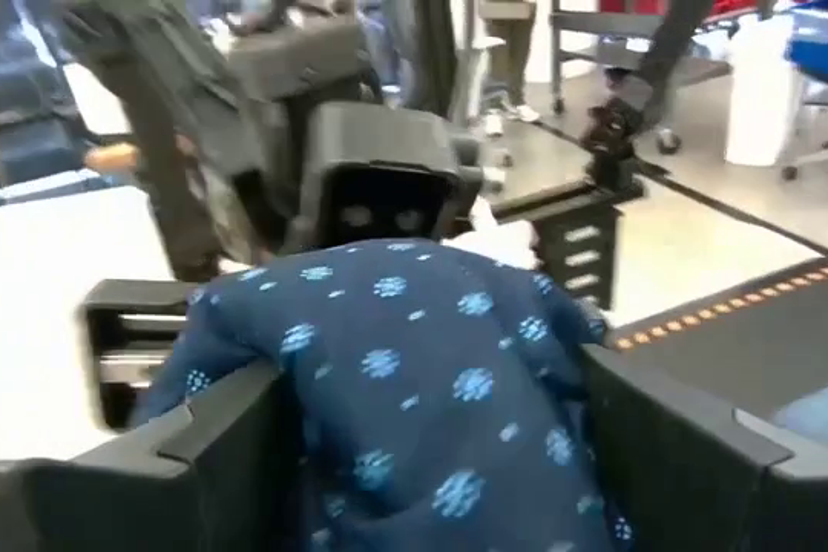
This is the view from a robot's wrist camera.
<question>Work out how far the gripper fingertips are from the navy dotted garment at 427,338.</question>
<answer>2.4 centimetres</answer>
